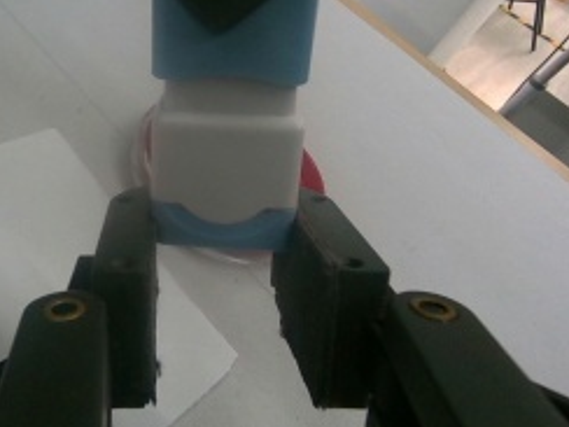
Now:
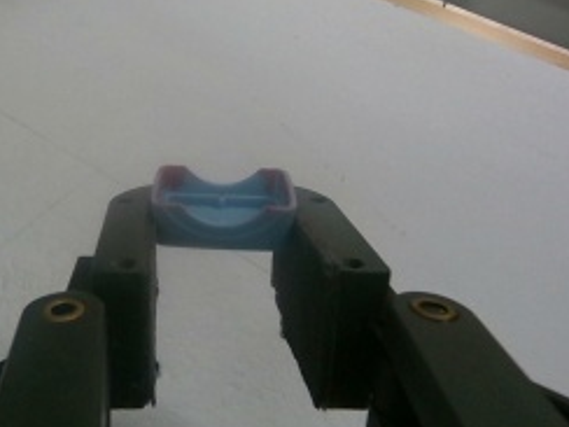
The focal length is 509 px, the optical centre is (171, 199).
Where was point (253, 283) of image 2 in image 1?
out of view
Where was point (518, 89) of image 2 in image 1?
out of view
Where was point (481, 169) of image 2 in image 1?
out of view
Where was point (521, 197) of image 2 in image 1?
out of view
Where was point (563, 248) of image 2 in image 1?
out of view
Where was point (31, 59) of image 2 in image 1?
hidden
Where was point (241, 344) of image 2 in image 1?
out of view
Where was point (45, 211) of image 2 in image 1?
out of view
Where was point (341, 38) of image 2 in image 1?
out of view
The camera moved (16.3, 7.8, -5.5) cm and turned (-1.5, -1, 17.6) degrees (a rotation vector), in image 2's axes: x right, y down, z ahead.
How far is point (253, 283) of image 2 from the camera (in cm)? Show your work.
Same point in image 1: out of view, so can't triangulate
Depth ≈ 17.5 cm
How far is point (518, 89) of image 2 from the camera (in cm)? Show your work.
Same point in image 1: out of view, so can't triangulate
Depth ≈ 31.6 cm
